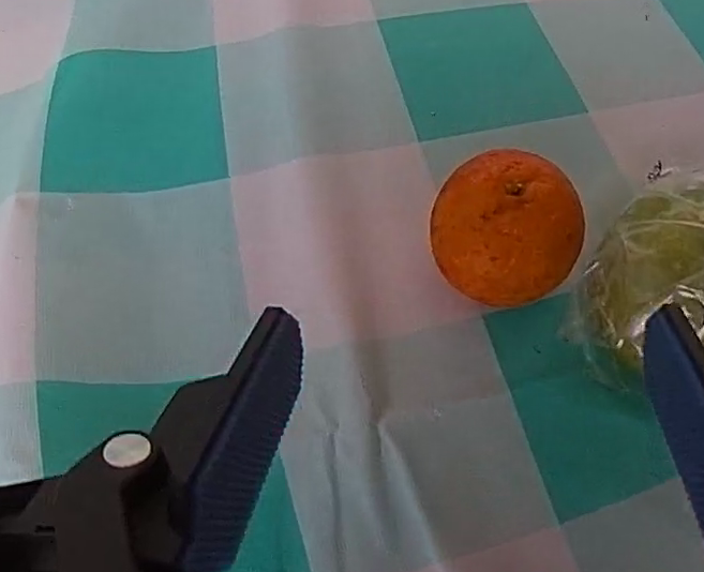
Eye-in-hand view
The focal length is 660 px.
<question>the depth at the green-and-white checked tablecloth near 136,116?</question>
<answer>191 millimetres</answer>
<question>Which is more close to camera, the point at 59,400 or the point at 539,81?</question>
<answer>The point at 59,400</answer>
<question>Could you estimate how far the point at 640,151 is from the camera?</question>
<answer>185 millimetres</answer>
